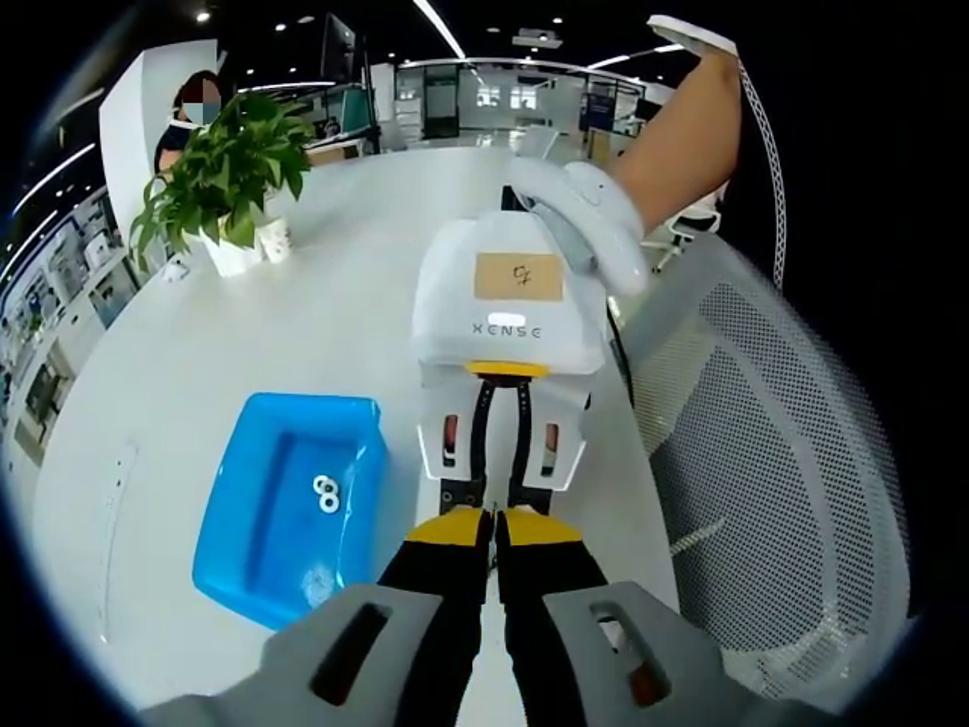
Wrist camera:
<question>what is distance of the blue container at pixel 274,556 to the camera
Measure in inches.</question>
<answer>It's roughly 6.5 inches from the lens.</answer>
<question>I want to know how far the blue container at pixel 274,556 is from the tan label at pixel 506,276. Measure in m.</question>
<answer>They're about 0.247 meters apart.</answer>
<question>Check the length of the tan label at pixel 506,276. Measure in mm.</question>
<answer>Probably 25 millimeters.</answer>
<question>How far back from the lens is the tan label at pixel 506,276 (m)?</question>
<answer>Depth: 0.090 meters.</answer>
